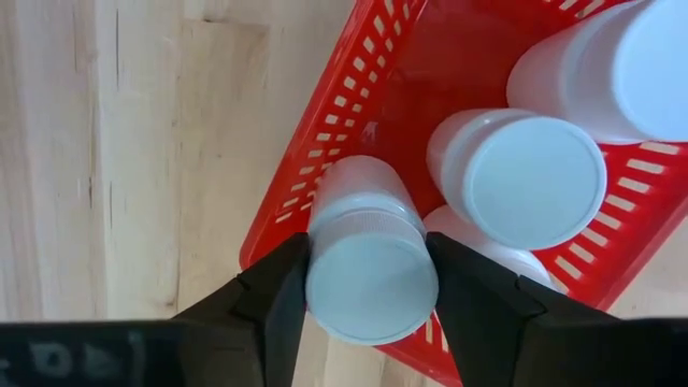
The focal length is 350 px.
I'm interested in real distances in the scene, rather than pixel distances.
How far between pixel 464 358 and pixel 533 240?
36 millimetres

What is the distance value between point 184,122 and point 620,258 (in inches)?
7.61

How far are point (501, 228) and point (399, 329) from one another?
3.9 centimetres

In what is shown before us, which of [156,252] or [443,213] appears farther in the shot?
[156,252]

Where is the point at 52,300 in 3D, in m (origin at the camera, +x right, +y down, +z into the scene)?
(-0.178, 0.067, 0.211)

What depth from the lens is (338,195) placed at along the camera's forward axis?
0.11 metres

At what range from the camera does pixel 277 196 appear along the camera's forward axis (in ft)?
0.38

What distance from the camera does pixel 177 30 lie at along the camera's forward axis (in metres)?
0.17

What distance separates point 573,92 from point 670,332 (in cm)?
8.1

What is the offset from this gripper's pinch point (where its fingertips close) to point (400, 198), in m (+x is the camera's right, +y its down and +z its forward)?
(0.007, -0.016, 0.000)

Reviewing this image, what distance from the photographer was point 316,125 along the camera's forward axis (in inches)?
4.37

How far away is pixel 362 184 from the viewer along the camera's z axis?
114mm

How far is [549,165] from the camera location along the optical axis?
88 millimetres

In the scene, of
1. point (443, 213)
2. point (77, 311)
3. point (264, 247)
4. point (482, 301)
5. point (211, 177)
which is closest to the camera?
point (482, 301)

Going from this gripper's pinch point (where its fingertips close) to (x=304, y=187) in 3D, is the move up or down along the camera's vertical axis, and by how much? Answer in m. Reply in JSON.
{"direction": "up", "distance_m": 0.020}

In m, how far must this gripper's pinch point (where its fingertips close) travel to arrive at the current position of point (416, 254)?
0.02

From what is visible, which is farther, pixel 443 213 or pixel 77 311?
pixel 77 311

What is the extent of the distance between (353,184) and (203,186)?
0.10 m

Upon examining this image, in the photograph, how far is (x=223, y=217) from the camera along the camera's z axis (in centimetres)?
18.5

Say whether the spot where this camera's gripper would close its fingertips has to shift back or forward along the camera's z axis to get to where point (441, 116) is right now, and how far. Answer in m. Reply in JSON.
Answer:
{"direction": "forward", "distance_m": 0.048}

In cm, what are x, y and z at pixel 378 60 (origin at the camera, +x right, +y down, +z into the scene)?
(1.3, -4.9, 13.2)

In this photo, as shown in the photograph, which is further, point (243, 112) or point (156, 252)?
point (156, 252)

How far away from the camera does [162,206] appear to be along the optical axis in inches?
7.42

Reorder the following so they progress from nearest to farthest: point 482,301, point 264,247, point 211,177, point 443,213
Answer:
1. point 482,301
2. point 264,247
3. point 443,213
4. point 211,177

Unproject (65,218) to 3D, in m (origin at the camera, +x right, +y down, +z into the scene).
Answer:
(-0.160, 0.016, 0.198)

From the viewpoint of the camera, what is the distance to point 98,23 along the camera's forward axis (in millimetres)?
172

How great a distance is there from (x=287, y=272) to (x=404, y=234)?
32mm
